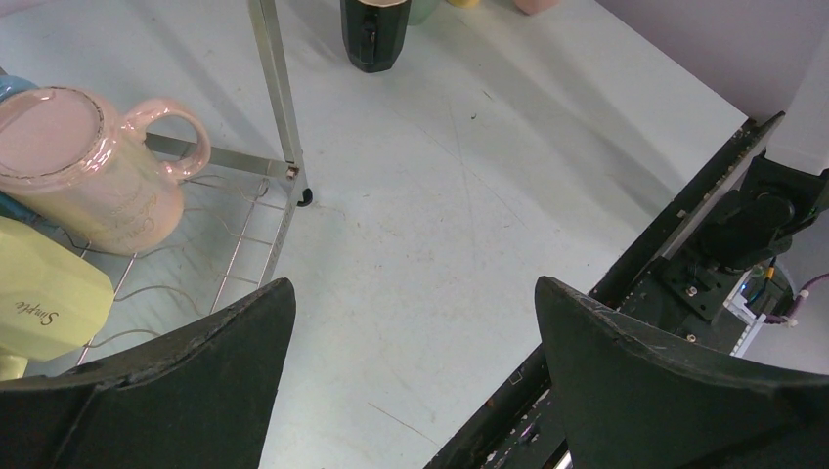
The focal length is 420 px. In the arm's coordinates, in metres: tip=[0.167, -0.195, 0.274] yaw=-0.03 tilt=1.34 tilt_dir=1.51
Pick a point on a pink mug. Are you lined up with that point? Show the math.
Pink mug: at (81, 171)
Where the gripper would land if it went straight down: (371, 383)
Gap right in the image ~ -0.200 m
Gap up in the image ~ 0.105 m
Image right, in the arm's axes = (cos(yaw), sin(yaw)) = (cos(-0.03), sin(-0.03)) = (1.000, -0.030)
Image up, in the arm's axes = (-sin(yaw), cos(yaw)) = (0.030, 1.000)
Move = gap right * image right + gap up * image up = -0.200 * (1.000, -0.030) + 0.105 * (0.030, 1.000) = (-0.197, 0.111) m
Goal = tip + move = (0.167, -0.195) + (-0.197, 0.111) = (-0.030, -0.084) m
Distance to move = sqrt((-0.197)**2 + 0.111**2) = 0.226 m
Lined up (within 0.02 m)? 0.226 >= 0.02, so no
